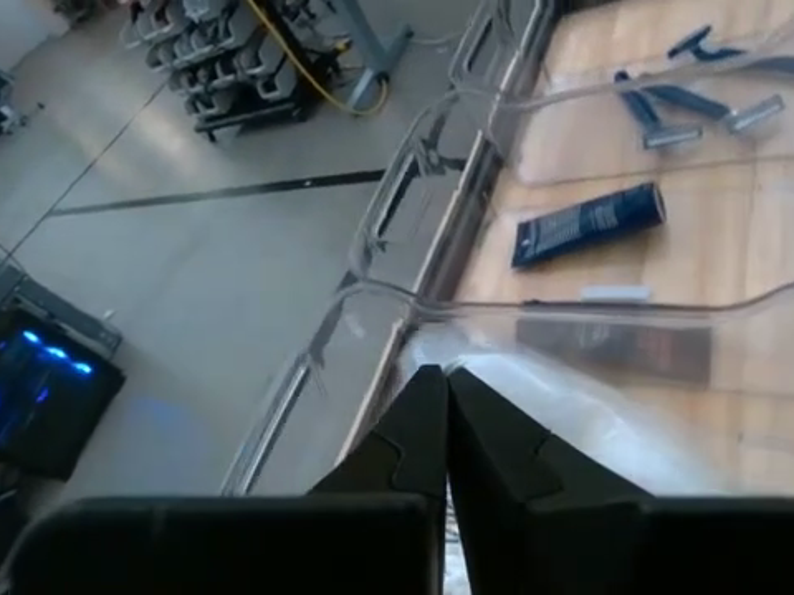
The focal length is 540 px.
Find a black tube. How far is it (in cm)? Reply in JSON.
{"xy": [588, 225], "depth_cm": 35.2}
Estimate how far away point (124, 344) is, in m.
2.376
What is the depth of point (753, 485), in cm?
24.3
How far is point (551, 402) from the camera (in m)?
0.293
